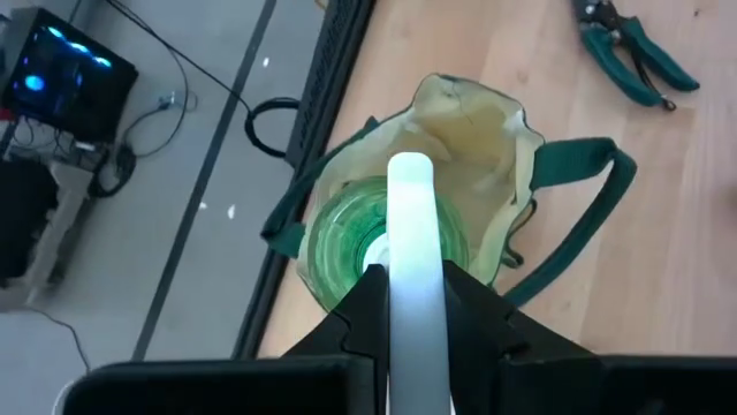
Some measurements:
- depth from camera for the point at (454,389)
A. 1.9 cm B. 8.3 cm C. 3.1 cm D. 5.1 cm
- B. 8.3 cm
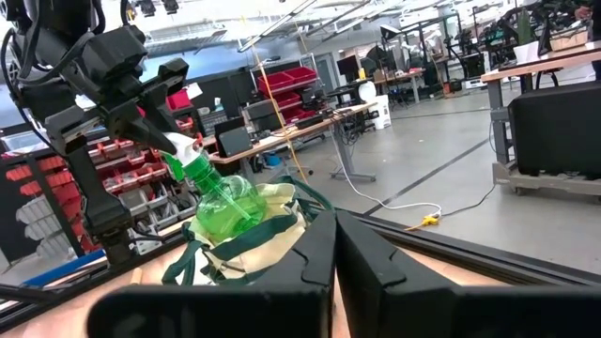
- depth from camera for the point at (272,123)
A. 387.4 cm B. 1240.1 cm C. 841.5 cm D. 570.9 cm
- A. 387.4 cm
